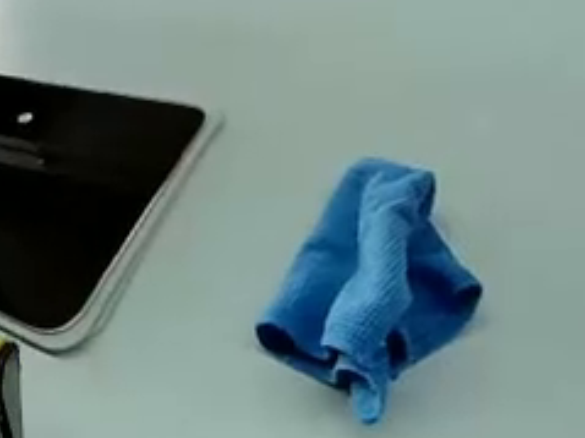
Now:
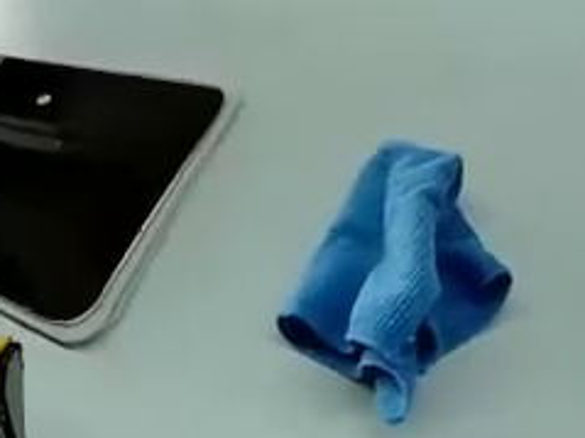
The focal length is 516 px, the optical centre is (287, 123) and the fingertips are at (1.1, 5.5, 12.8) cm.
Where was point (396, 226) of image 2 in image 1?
[369, 240]
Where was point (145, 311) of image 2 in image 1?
[129, 321]
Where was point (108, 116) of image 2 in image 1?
[90, 134]
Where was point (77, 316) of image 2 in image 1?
[62, 325]
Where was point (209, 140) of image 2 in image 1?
[189, 157]
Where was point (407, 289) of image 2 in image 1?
[378, 299]
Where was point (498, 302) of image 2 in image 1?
[468, 311]
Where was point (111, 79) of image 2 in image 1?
[93, 98]
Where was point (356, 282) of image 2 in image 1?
[331, 292]
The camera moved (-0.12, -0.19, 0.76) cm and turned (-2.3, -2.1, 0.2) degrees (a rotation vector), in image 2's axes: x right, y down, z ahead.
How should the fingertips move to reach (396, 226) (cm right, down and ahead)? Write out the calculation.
Same point in image 1: (369, 240)
Lens distortion: small
Corrected for the turn = (369, 240) rotated by (2.3, 2.1, -0.2) degrees = (388, 219)
Disparity in x = 388 − 396 = -8 px, too small to triangulate
Depth by eye ≈ 17.2 cm
Right of the camera ≈ 3.7 cm
Down from the camera ≈ 3.6 cm
From the fingertips = (right, down, depth) − fingertips = (3.7, 3.6, 17.2) − (1.1, 5.5, 12.8) = (2.6, -1.9, 4.4) cm
Would the fingertips close on that exact spot? no
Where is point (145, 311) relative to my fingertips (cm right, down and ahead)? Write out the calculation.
Same point in image 1: (129, 321)
Lens distortion: too large to triangulate
Depth by eye ≈ 18.9 cm
Right of the camera ≈ -5.6 cm
Down from the camera ≈ 7.5 cm
From the fingertips = (right, down, depth) − fingertips = (-5.6, 7.5, 18.9) − (1.1, 5.5, 12.8) = (-6.7, 2.0, 6.1) cm
Would the fingertips close on that exact spot? no
